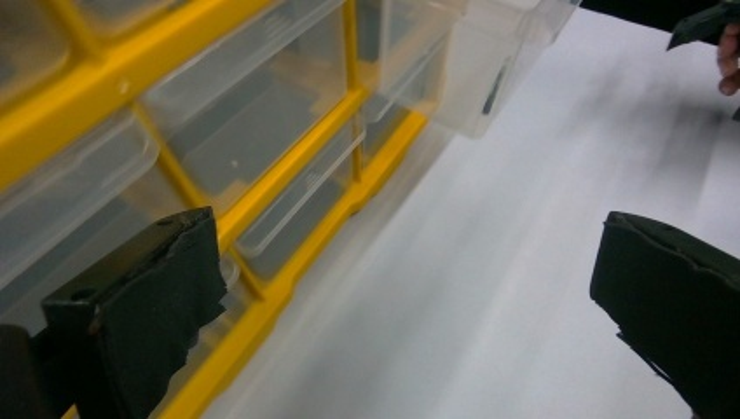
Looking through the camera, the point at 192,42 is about 0.12 m away.
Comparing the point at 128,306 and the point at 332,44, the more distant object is the point at 332,44.
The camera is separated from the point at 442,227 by 0.32 m.
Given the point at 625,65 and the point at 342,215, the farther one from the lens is the point at 625,65.
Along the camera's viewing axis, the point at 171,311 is 0.07 m out.
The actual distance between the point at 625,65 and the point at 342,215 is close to 0.39 m.
